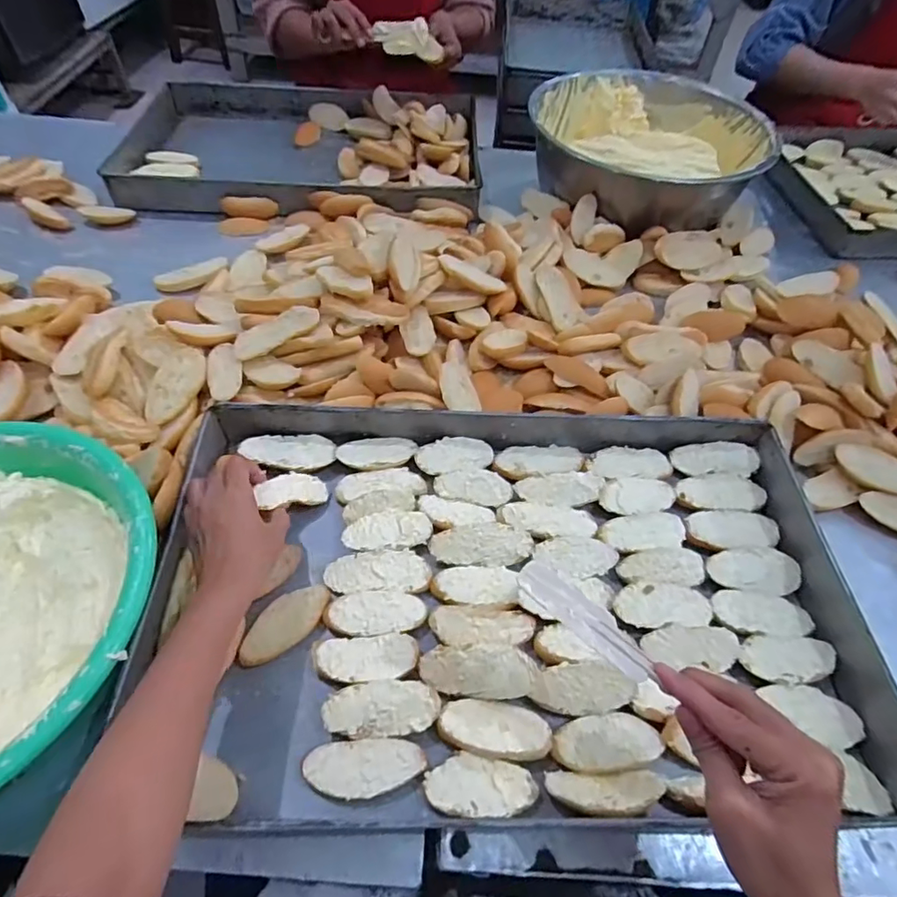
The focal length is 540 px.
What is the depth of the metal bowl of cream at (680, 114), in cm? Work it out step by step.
Endpoints: (536, 151), (780, 151)
Actual size ≈ 41.1 cm
Size in pixels = 780 - 536 = 244 px
Distance from the camera = focal length × actual size / size in pixels = 540 × 41.1 / 244 = 91.0 cm
